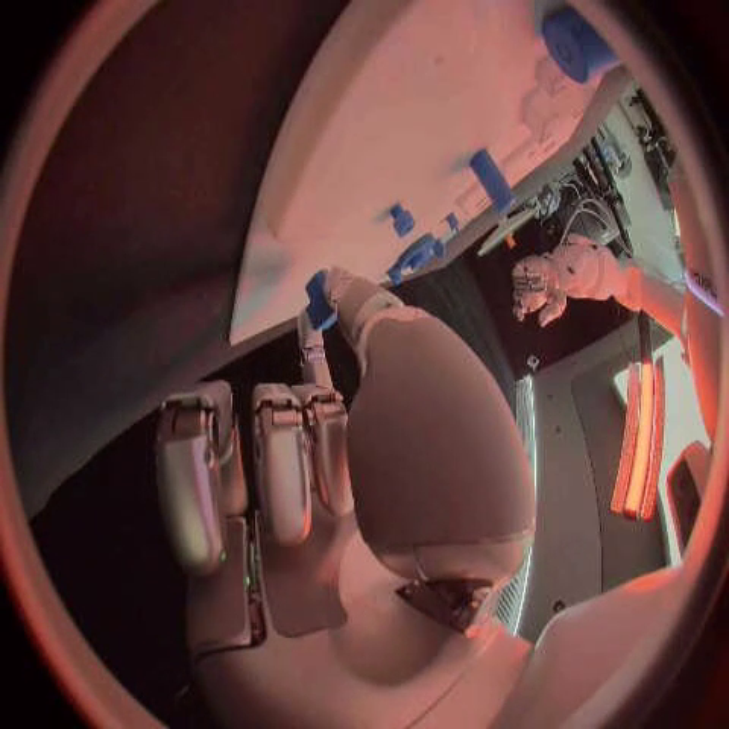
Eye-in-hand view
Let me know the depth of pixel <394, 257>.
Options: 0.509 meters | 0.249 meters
0.249 meters
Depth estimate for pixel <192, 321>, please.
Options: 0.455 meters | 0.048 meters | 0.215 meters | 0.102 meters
0.102 meters
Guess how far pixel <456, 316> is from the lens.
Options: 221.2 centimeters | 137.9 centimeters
137.9 centimeters
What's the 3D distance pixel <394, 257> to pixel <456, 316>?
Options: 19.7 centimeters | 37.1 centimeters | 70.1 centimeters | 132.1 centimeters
132.1 centimeters
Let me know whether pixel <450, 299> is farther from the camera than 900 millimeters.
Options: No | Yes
Yes
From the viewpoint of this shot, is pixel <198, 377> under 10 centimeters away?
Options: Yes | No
No
